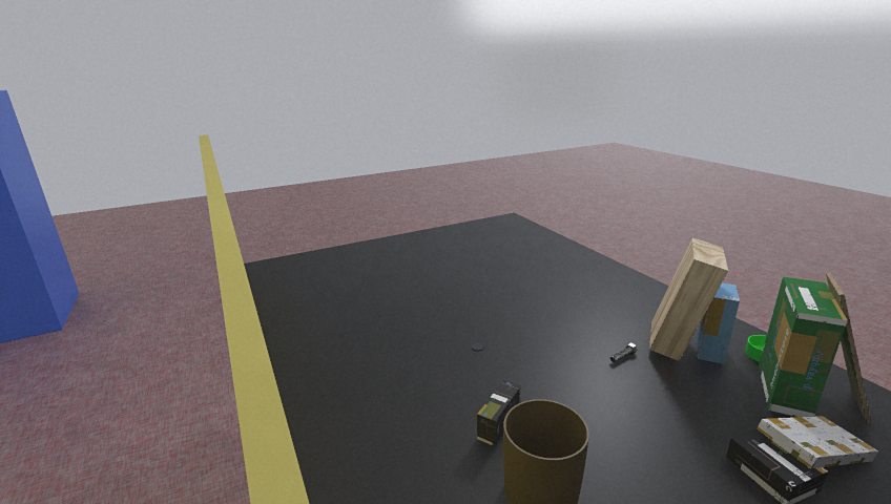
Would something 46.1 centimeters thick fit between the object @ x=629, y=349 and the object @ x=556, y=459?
no
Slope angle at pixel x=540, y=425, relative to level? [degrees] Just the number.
89
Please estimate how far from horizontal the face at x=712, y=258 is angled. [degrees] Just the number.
13
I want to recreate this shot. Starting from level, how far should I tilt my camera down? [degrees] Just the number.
23
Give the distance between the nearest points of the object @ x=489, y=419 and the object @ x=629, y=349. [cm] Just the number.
19.2
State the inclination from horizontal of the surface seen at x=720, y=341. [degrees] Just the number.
90
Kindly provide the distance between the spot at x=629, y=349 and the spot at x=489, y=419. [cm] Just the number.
31.2
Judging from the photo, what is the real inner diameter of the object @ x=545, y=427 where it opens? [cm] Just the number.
8.5
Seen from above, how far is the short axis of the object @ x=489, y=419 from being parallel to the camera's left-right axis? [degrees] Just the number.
32
